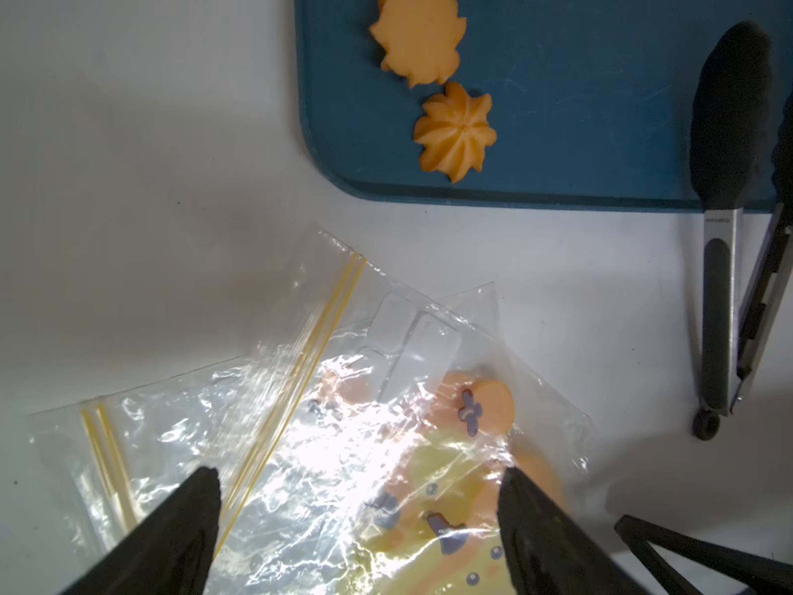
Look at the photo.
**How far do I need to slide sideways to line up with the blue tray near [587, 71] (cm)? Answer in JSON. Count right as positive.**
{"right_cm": 12.8}

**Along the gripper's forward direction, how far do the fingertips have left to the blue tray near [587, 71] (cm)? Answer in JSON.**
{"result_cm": 15.7}

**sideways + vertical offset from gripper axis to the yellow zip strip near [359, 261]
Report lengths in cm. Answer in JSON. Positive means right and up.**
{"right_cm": 0.0, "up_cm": 2.7}

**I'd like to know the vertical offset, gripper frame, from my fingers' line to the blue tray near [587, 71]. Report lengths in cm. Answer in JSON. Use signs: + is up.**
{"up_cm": 10.9}

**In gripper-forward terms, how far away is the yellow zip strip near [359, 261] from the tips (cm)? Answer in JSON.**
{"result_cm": 9.3}

